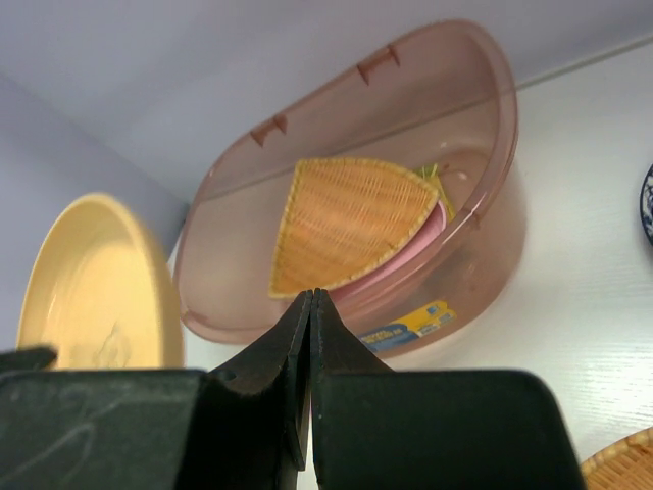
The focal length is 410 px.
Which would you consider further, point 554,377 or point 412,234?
point 412,234

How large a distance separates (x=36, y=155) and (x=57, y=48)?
0.683 feet

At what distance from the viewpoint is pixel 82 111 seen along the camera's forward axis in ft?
2.553

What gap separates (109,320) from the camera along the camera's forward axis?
258 mm

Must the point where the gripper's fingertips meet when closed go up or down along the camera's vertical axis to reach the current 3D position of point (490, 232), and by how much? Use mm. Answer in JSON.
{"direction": "up", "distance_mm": 37}

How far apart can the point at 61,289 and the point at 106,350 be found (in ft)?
0.262

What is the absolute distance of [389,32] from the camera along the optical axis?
1.723 ft

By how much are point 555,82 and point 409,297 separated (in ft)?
1.237

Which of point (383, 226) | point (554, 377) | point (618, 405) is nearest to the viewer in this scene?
point (618, 405)

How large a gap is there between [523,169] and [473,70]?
0.124m

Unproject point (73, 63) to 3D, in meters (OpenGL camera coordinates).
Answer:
(-0.434, 0.314, -0.679)

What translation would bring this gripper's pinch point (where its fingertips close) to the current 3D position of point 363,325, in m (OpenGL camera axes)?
(0.035, -0.045, -0.189)

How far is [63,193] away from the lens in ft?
2.556

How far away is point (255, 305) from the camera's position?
0.537 meters

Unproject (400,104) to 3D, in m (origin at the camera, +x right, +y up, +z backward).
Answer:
(0.091, 0.181, -0.508)

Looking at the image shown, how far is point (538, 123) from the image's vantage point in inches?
18.91

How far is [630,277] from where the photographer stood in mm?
336

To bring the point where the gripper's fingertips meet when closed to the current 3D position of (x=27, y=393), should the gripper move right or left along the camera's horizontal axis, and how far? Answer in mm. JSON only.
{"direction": "left", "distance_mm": 19}

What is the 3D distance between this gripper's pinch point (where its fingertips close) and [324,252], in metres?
0.364

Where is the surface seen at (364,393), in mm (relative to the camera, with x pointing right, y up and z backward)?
(3, -12, -32)

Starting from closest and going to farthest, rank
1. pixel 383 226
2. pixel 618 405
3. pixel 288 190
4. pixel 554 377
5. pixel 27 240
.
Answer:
pixel 618 405, pixel 554 377, pixel 383 226, pixel 288 190, pixel 27 240

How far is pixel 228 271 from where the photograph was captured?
530 mm

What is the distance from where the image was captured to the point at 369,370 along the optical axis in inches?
3.05

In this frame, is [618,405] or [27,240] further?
[27,240]

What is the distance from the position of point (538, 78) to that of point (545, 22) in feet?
0.218

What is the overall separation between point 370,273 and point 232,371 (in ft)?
1.214

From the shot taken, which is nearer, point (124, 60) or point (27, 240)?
point (124, 60)
